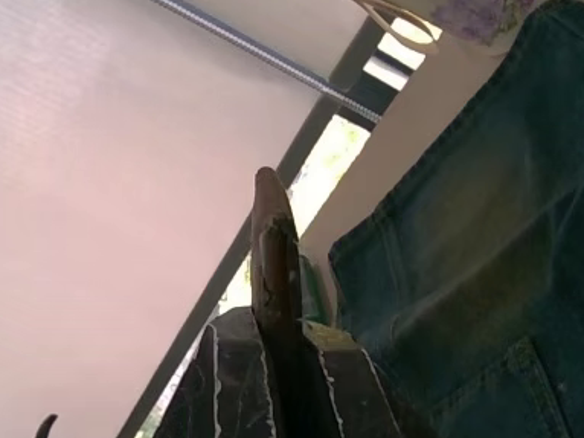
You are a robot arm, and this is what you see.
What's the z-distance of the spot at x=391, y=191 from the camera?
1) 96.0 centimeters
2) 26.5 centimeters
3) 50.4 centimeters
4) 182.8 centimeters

3

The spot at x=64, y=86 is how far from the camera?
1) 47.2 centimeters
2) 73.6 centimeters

2

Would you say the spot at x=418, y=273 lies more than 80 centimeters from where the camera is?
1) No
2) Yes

1

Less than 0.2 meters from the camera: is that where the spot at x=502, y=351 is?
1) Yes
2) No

2

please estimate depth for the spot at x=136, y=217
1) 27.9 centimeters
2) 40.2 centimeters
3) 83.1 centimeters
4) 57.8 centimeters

3

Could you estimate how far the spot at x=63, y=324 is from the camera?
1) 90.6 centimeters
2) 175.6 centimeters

1

